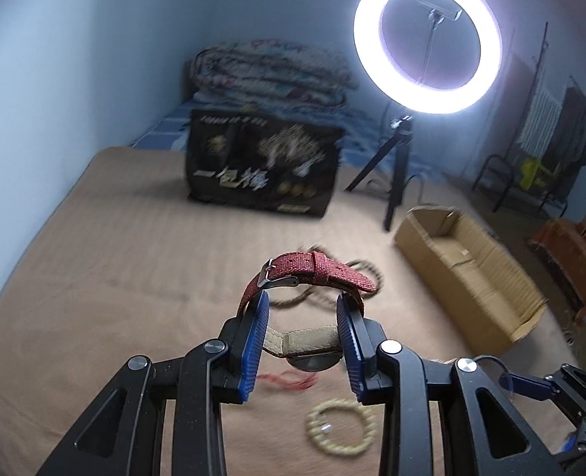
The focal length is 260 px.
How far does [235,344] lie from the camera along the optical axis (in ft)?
0.261

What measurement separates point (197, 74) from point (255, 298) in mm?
1091

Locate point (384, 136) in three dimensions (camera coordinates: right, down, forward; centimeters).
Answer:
(41.1, -45.8, 105.2)

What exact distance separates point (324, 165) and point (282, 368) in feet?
0.941

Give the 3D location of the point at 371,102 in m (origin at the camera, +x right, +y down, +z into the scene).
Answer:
(0.522, -0.902, 1.503)

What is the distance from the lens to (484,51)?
252mm

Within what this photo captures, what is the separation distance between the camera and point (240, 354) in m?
0.074

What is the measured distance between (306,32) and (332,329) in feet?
5.070

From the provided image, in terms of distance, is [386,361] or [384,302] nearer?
[386,361]

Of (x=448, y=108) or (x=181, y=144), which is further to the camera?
(x=181, y=144)

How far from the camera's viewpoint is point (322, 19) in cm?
105.3

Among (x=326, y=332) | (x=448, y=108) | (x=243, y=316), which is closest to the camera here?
(x=243, y=316)

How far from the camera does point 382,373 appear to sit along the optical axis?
0.231 feet

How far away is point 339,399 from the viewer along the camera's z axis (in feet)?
0.671

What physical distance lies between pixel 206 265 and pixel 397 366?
0.272 m

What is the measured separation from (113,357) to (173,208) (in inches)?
9.74

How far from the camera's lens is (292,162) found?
376 mm

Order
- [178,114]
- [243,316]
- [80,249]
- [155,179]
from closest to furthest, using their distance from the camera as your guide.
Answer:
1. [243,316]
2. [80,249]
3. [155,179]
4. [178,114]

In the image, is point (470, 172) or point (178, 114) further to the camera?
point (470, 172)

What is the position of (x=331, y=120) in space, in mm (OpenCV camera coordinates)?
(165, -510, 1035)

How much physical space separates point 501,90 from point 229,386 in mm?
2512

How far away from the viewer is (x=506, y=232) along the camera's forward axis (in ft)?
4.203

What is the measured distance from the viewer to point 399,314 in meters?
0.294
